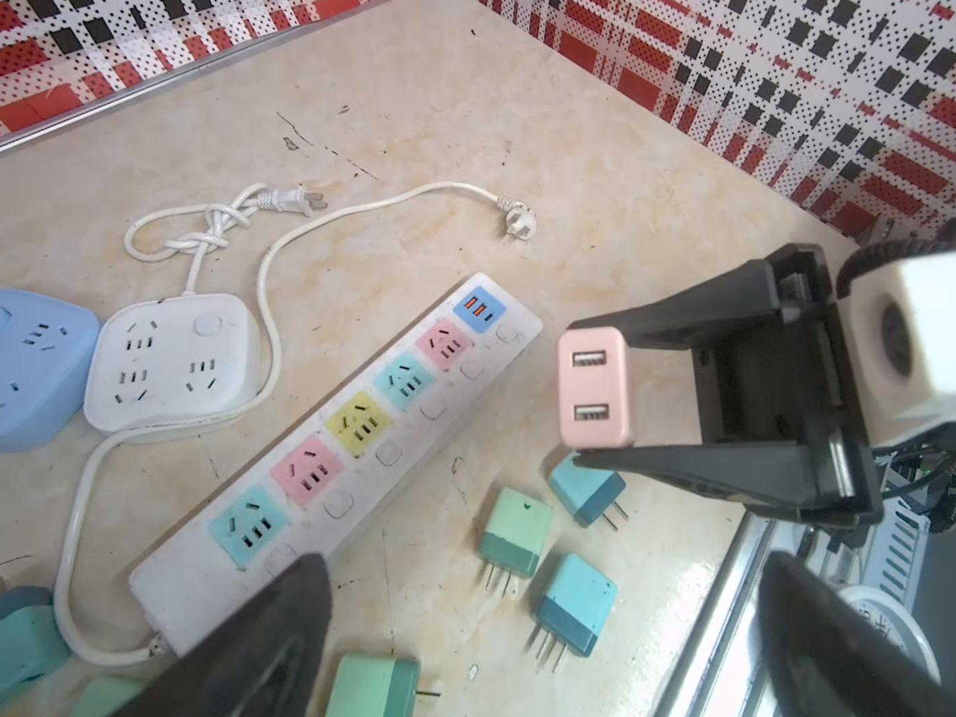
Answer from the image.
1. If you cut the photo in half but wanted to keep the long white power strip, which half would you throw away, left or right?
right
2. A person stands opposite the camera, facing it. Is 'reach right from the plug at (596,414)' the right advice for getting the long white power strip?
yes
3. Which statement about distance from the camera is false: the plug is nearer or the long white power strip is nearer?
the long white power strip is nearer
4. Does the long white power strip miss out on being the less distant of it and the plug from the lens?
yes
